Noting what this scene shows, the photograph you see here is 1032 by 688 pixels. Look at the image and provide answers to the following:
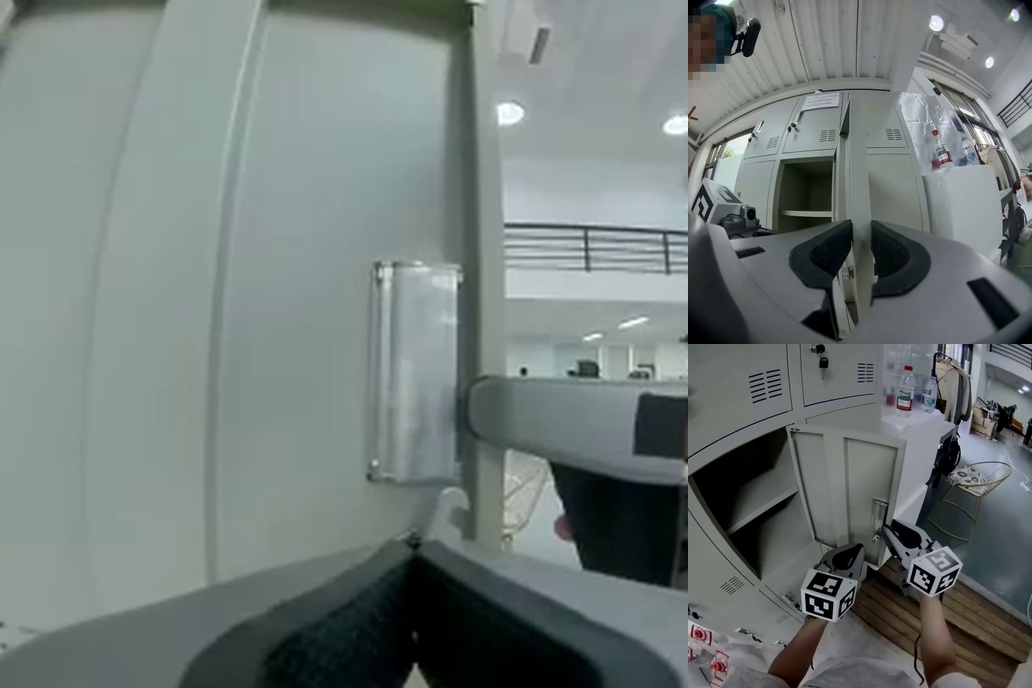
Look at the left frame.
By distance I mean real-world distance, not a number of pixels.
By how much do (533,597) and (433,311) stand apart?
0.127m

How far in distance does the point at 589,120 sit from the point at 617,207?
1.786 metres

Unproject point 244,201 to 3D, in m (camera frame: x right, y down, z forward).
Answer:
(-0.044, -0.061, 0.178)

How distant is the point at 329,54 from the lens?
19.0 centimetres

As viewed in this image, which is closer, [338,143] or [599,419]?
[599,419]

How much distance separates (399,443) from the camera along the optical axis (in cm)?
17.2

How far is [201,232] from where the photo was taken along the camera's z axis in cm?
16.2

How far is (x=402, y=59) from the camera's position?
0.194 metres

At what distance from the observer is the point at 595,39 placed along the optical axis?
147.58 inches

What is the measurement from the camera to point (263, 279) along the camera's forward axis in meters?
0.177

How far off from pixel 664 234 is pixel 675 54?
121.79 inches

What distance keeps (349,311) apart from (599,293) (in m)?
7.198

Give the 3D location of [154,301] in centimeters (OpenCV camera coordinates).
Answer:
(-7.3, -1.6, 15.9)

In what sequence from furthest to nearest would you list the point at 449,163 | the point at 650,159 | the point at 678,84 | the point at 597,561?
the point at 650,159
the point at 678,84
the point at 449,163
the point at 597,561

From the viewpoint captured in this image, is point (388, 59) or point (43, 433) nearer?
point (43, 433)

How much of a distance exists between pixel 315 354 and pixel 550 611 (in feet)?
0.429

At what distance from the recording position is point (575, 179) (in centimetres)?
591.8

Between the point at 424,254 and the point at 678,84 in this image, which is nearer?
the point at 424,254

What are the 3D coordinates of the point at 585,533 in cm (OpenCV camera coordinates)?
(10.3, 8.4, 15.5)

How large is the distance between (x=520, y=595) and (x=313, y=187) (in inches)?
6.77

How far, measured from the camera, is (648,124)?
4598 millimetres

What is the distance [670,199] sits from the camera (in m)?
5.529

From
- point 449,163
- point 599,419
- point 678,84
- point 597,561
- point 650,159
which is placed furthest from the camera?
point 650,159
